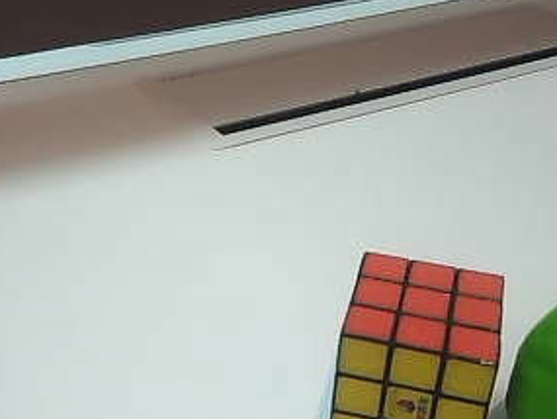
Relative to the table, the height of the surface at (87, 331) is 0 millimetres.
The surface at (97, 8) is 45 millimetres above the table.
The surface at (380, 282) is 57 millimetres above the table.
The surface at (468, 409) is 34 millimetres above the table.
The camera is 257 millimetres above the table.
